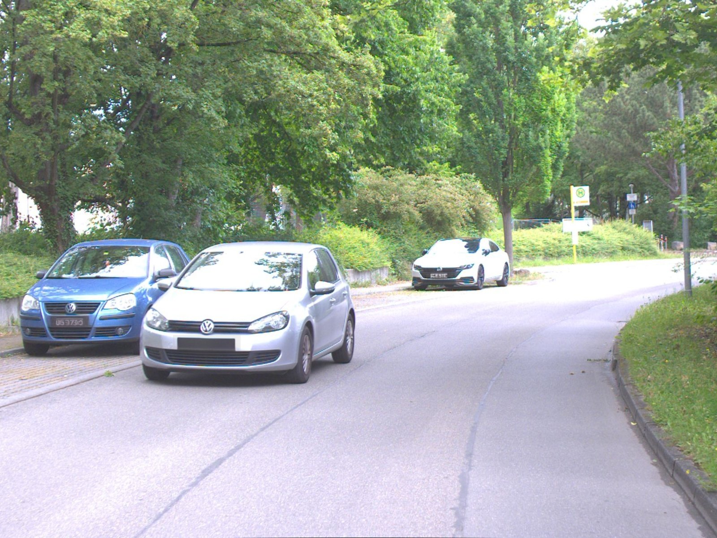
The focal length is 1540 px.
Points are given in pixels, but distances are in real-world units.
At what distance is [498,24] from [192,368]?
32.6 m

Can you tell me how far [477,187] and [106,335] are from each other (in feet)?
123

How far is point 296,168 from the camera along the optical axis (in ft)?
139

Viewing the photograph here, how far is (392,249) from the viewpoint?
146 feet

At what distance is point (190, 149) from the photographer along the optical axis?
102ft

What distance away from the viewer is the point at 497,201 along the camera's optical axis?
179 feet

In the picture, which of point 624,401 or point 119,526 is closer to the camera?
point 119,526

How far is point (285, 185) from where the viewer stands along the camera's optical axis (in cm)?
4216

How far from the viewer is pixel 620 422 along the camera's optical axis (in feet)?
42.9

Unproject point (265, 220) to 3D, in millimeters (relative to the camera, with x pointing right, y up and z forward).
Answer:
(-2624, 1356, 43193)

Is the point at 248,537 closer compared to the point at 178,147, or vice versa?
the point at 248,537

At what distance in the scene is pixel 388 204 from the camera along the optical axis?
4847 centimetres

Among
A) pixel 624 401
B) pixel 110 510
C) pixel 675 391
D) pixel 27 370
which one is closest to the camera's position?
pixel 110 510

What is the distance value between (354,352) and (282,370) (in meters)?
3.03

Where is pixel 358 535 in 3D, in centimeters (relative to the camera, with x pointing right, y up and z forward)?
(0, -139, 807)

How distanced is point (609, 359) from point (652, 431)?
7334 millimetres

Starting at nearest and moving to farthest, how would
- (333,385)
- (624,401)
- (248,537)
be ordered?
(248,537)
(624,401)
(333,385)

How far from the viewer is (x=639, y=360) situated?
1766cm

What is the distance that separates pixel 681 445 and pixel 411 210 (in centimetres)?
3766

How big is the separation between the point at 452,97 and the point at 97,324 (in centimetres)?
2166

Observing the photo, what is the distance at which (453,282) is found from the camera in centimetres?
4107

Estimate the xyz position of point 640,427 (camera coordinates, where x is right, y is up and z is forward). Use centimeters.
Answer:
(236, -132, 1290)

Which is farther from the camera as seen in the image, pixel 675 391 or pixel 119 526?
pixel 675 391
